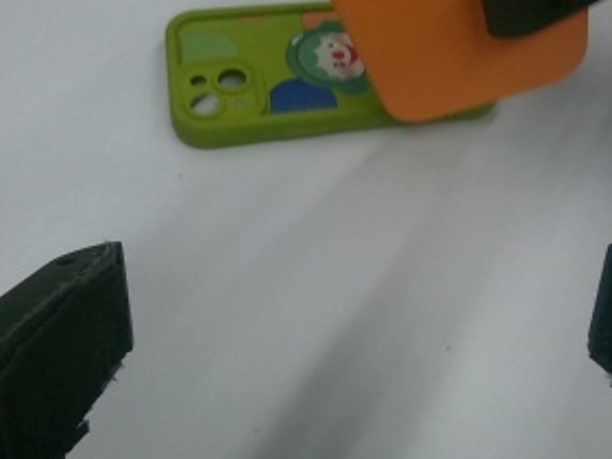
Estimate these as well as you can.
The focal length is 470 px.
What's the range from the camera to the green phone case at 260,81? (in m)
Estimated at 0.202 meters.

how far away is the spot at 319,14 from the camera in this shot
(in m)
I'd say 0.229 meters.

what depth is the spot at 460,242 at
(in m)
0.187 meters, roughly.

